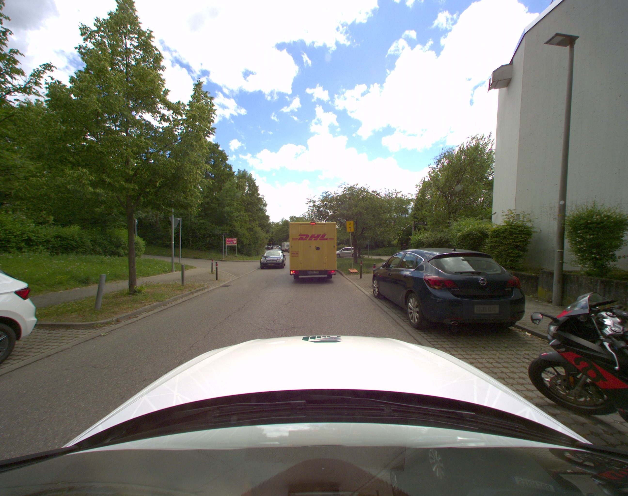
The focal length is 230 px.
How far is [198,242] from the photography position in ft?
84.7

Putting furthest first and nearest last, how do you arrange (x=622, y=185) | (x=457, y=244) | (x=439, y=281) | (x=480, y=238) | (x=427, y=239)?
(x=427, y=239), (x=457, y=244), (x=480, y=238), (x=622, y=185), (x=439, y=281)

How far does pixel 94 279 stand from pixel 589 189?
51.5 ft

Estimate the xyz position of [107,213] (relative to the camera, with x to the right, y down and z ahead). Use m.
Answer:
(-6.50, -0.99, 7.23)

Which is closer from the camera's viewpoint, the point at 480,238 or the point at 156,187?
the point at 156,187

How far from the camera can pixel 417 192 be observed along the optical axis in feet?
65.8

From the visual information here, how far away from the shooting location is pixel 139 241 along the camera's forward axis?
1606cm

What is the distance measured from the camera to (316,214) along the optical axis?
64.9ft

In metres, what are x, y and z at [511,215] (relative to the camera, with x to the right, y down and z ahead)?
(7.04, -1.12, 8.56)

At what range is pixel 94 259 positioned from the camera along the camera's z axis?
10.9 m

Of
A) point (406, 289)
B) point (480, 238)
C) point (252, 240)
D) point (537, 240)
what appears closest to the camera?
point (406, 289)

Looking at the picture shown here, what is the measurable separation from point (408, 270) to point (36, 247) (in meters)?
14.5

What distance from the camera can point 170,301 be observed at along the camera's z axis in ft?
22.1

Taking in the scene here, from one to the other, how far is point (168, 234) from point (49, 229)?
15272 mm

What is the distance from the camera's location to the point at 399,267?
213 inches

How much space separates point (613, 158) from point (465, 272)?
577cm

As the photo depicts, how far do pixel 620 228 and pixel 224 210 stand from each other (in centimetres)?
2677

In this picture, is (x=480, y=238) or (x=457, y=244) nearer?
(x=480, y=238)

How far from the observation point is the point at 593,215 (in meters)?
4.98

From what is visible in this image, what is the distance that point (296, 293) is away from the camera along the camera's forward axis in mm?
7758

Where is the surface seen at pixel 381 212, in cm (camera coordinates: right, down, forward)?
(490, -260, 1816)

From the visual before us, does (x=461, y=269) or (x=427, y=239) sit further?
(x=427, y=239)

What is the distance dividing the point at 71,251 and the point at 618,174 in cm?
2034
